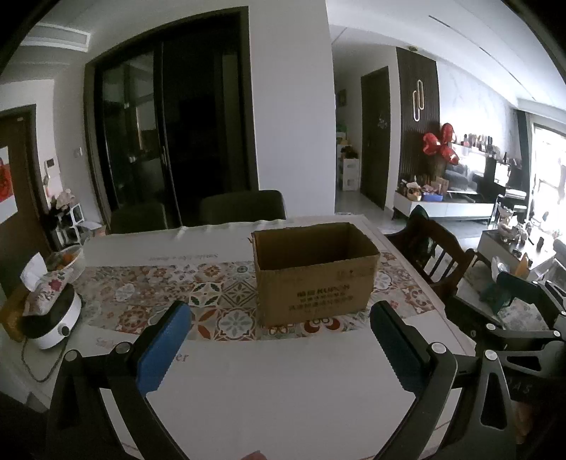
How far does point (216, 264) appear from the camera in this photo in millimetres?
636

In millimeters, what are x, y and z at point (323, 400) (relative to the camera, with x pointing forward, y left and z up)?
(274, -68, -254)

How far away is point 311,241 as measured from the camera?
495 millimetres

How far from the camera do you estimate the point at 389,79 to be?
1.947m

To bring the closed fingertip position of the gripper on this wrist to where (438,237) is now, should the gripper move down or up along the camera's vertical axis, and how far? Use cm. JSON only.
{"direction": "up", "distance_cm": 4.8}

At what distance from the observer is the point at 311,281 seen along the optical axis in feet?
1.214

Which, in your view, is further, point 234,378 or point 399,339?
point 234,378

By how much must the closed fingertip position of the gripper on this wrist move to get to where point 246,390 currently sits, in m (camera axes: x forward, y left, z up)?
(0.166, 0.057, -0.214)

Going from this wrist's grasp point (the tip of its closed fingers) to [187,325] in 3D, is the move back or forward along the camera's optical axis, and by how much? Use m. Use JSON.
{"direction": "back", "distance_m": 0.030}

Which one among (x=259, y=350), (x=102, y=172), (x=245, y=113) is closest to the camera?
(x=259, y=350)

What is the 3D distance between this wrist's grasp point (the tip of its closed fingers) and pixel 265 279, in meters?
0.226

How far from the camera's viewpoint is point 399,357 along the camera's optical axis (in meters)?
0.074

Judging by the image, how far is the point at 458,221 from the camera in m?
2.344

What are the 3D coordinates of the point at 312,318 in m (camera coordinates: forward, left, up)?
(0.423, -0.065, -0.158)

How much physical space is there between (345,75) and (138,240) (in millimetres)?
4296

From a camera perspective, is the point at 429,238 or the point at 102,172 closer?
the point at 429,238

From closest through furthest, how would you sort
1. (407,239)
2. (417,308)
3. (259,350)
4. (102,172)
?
(259,350) → (417,308) → (407,239) → (102,172)

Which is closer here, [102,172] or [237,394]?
[237,394]

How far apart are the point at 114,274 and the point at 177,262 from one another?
25.1 cm

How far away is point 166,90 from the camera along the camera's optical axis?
1244 mm

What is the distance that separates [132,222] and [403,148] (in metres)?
2.763

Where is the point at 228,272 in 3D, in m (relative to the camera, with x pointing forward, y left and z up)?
(0.593, 0.146, -0.090)

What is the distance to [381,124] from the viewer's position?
2.541 meters

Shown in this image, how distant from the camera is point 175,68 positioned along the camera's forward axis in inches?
45.73

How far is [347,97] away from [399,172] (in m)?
2.184

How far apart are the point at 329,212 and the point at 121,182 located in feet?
6.174

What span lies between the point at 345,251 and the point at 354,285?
5.62 inches
